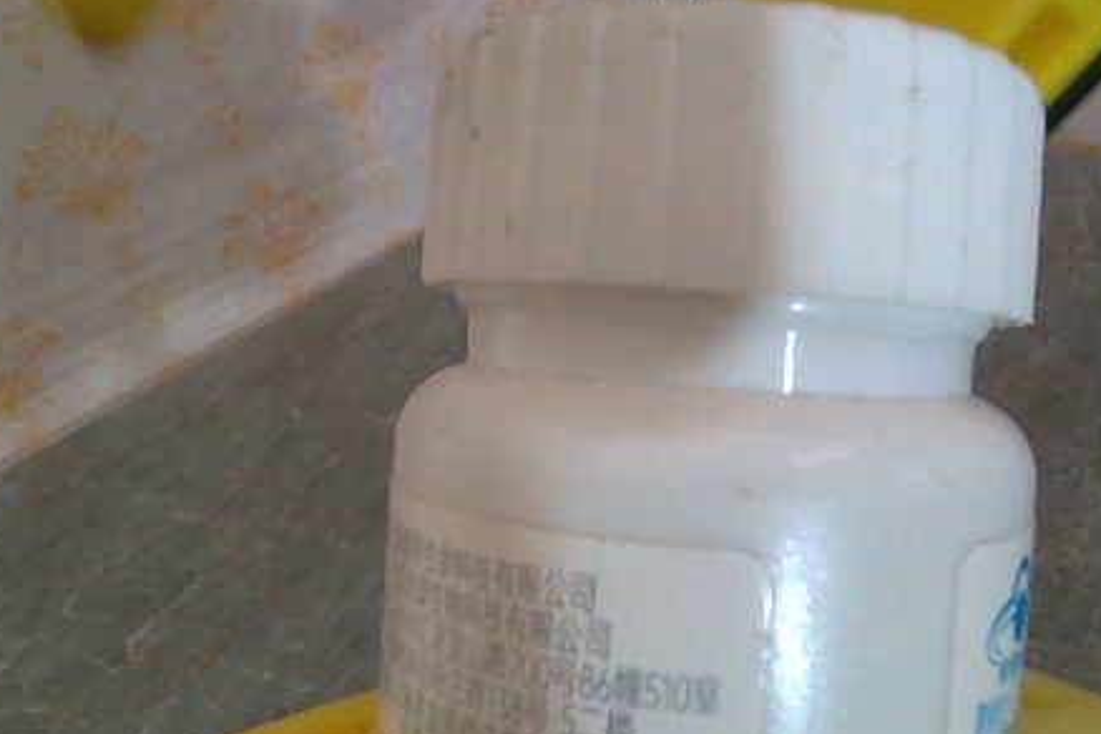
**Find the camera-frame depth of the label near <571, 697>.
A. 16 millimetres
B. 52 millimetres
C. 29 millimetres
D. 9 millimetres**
B.

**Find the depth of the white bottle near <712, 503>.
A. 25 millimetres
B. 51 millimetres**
B.

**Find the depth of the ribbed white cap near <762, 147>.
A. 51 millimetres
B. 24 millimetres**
A.

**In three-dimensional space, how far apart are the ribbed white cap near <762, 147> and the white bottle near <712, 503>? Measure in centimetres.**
1.9 centimetres.

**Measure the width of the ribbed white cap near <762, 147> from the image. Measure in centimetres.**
1.5 centimetres.

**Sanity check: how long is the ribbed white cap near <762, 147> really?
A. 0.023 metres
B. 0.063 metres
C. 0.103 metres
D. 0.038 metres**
D.

